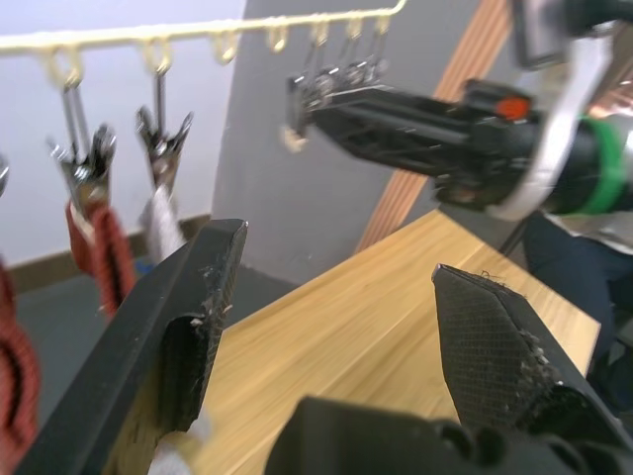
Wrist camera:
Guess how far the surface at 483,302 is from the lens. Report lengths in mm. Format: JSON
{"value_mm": 81}
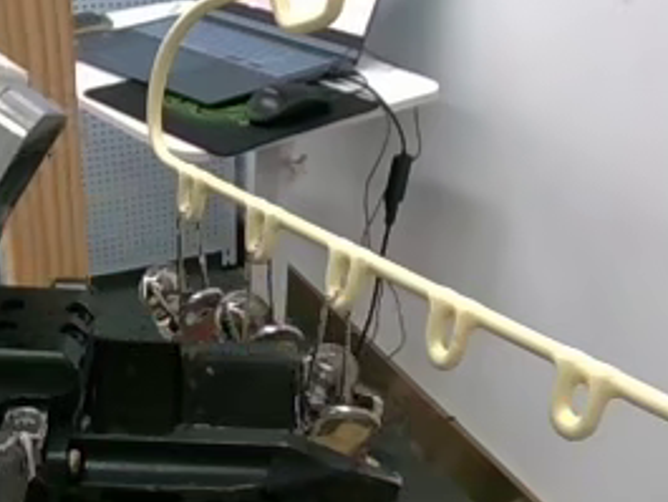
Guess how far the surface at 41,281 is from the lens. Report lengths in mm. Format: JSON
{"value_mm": 581}
